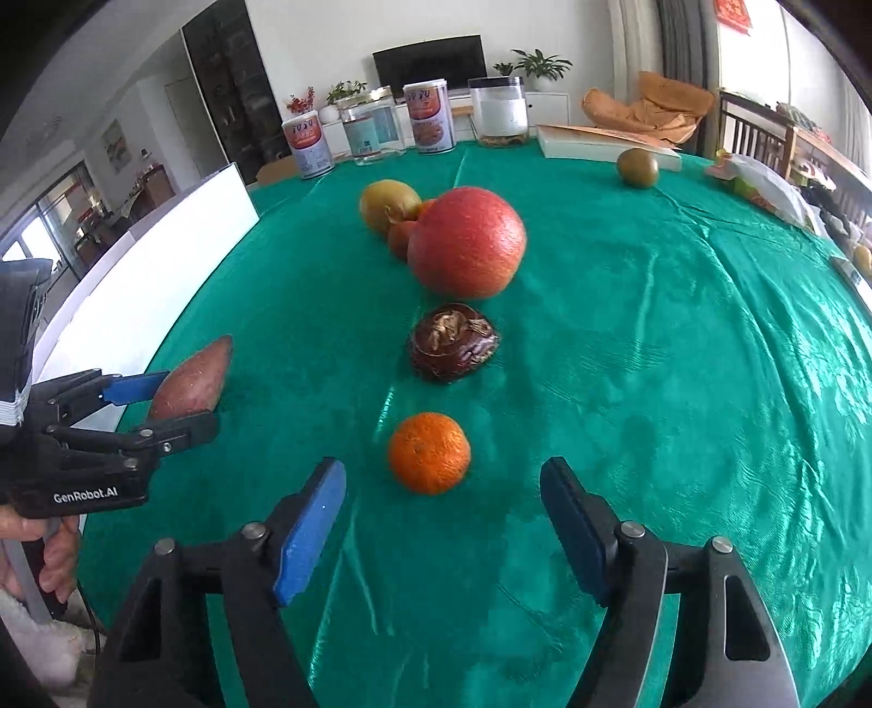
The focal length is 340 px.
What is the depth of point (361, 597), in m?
0.109
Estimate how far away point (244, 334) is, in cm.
22.9
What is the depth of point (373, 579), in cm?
11.4
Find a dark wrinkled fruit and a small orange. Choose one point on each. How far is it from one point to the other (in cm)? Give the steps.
Dark wrinkled fruit: pixel (452, 343), depth ≈ 15.6 cm
Small orange: pixel (429, 452), depth ≈ 12.1 cm
Offset across the image ≈ 4.4 cm
Depth offset = 15.6 - 12.1 = 3.5 cm
Straight-line distance = sqrt(offset across the image^2 + depth offset^2) = sqrt(4.4^2 + 3.5^2) = 5.6 cm
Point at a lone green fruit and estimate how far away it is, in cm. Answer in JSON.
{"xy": [637, 168], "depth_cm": 26.3}
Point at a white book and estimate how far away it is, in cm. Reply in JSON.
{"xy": [594, 144], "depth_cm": 33.5}
